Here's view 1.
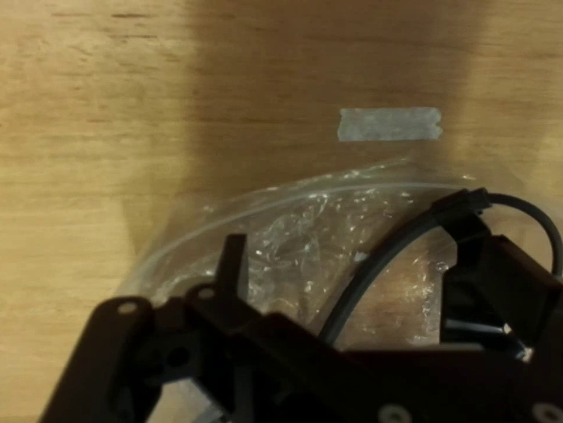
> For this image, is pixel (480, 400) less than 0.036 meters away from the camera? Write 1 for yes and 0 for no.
0
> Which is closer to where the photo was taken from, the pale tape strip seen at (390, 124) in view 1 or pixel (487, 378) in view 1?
Pixel (487, 378) in view 1
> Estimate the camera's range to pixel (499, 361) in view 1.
About 0.091 meters
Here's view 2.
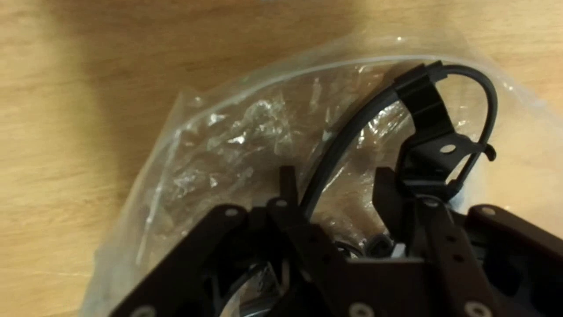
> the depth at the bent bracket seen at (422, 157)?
About 0.143 meters
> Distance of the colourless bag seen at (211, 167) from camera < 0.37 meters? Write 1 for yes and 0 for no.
1
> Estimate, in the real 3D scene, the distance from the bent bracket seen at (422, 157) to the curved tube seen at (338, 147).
About 0.039 meters
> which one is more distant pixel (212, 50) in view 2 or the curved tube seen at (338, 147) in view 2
The curved tube seen at (338, 147) in view 2
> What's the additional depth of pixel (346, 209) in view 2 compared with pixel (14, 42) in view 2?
About 0.080 meters
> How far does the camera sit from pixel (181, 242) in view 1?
About 0.186 meters
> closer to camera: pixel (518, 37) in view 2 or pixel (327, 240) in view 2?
Pixel (327, 240) in view 2
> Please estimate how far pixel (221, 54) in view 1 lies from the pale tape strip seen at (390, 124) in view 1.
About 0.069 meters
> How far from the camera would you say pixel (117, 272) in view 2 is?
About 0.175 meters
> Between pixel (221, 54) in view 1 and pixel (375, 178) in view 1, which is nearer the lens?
Pixel (221, 54) in view 1
